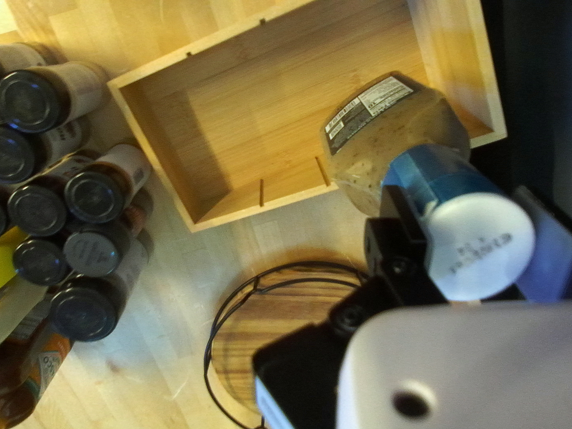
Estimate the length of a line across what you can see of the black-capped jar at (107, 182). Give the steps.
Actual size ≈ 4.2 cm
Edge pixels: (91, 163), (126, 205)
Apparent size = √((126 - 91)² + (205 - 163)²) = 55 px
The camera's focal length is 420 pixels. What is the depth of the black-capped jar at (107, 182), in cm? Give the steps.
Depth = focal length × actual size / apparent size = 420 × 4.2 / 55 = 32.1 cm
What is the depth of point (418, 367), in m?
0.069
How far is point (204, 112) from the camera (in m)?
0.402
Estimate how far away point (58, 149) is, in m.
0.347
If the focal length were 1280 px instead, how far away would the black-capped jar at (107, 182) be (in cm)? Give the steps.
Depth = focal length × actual size / apparent size = 1280 × 4.2 / 55 = 97.7 cm
